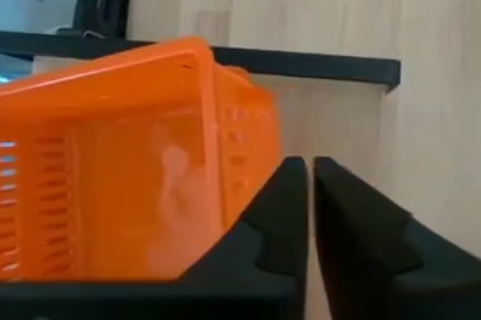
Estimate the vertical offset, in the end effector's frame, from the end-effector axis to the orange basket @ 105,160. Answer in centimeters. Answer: In the gripper's frame, the vertical correction needed to align with the orange basket @ 105,160 is 5.0 cm down.
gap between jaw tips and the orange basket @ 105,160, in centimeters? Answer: From the fingertips, the distance to the orange basket @ 105,160 comes to 14.5 cm.
